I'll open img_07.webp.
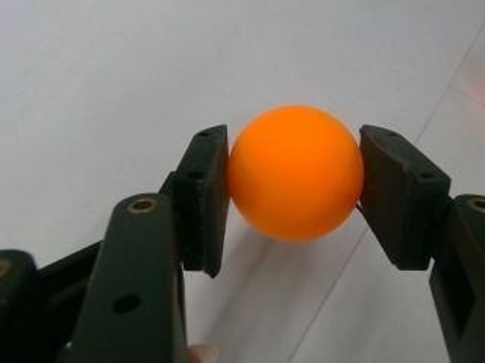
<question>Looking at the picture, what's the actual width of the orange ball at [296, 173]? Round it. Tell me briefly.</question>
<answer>0.04 m wide.</answer>
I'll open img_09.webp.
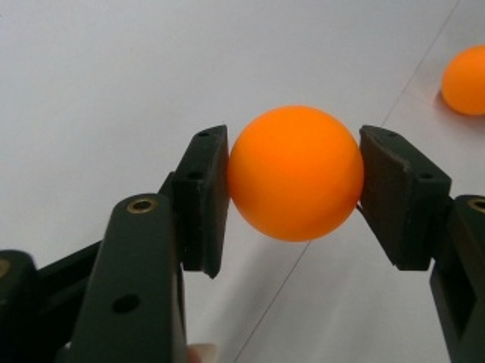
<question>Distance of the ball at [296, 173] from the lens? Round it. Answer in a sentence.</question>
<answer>I'd estimate 0.09 m.</answer>
